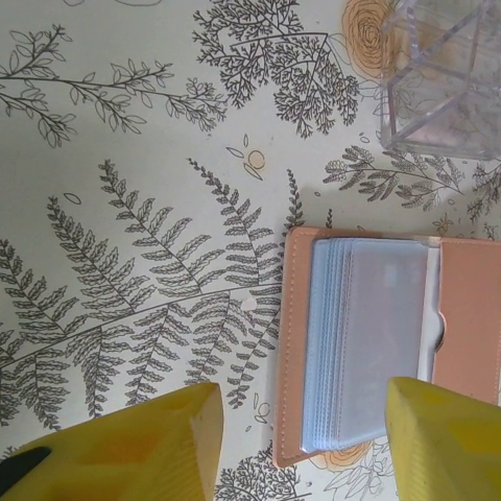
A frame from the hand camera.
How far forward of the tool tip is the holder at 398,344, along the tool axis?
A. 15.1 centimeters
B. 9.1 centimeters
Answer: B
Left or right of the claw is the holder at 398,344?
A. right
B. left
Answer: A
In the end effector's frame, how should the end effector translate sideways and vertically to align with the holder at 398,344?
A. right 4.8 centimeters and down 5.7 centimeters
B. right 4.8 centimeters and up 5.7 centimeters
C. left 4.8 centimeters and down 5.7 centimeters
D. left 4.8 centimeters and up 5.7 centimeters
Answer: A
